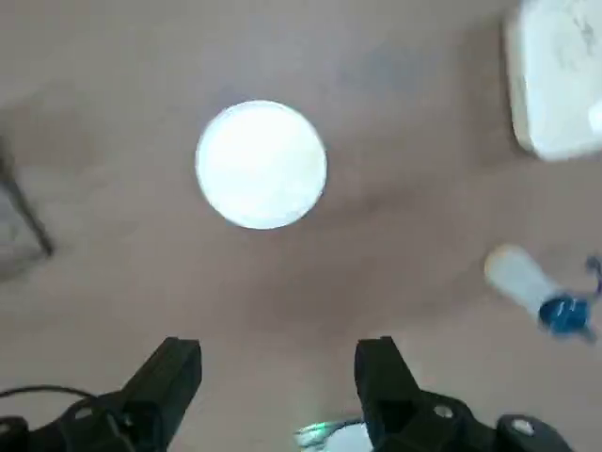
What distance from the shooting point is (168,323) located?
63.3 centimetres

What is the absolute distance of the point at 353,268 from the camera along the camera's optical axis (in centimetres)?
59.8

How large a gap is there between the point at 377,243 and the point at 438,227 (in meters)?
0.099

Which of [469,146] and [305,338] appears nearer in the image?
[469,146]

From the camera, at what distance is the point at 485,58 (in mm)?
492

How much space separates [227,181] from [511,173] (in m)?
0.428

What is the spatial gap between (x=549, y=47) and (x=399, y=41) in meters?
0.177

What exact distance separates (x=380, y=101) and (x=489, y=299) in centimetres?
38.2

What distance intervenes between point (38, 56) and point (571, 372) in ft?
3.312

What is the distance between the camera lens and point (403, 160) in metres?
0.538

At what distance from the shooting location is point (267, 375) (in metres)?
0.672

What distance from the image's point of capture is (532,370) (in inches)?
26.32

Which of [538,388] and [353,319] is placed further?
[538,388]

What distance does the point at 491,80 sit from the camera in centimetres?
50.1

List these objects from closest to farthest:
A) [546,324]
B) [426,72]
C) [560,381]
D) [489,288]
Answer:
[546,324]
[426,72]
[489,288]
[560,381]

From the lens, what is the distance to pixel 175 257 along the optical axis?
1.939 feet

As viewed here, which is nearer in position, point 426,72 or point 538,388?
point 426,72

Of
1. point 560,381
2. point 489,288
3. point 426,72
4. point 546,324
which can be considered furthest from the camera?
point 560,381

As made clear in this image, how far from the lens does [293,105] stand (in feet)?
1.676

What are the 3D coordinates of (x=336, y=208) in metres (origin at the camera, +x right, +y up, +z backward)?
(0.050, 0.033, -0.563)

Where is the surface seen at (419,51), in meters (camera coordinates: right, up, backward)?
(0.157, 0.241, -0.489)

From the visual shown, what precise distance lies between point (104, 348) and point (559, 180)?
0.809m

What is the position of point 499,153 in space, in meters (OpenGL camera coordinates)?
(0.289, 0.112, -0.535)
